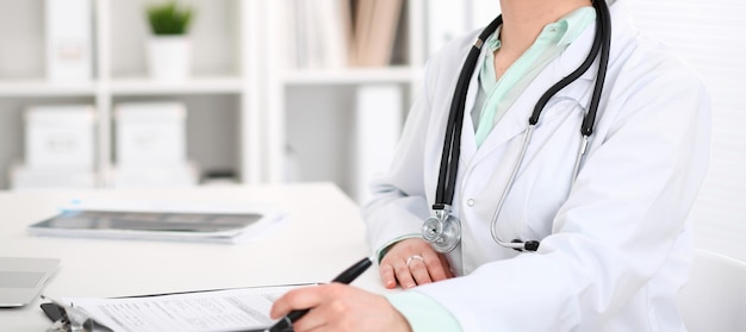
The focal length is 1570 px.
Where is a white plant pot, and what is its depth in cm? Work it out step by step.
Pixel: (169, 57)
Edge pixels: (169, 36), (169, 80)
Apparent size = 80 - 36 = 44 px
Real size: about 12.5 cm
Depth = focal length * real size / apparent size = 1570 * 12.5 / 44 = 446.0 cm
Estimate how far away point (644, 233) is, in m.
2.433
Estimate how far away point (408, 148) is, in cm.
290.8
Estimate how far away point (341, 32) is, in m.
4.534
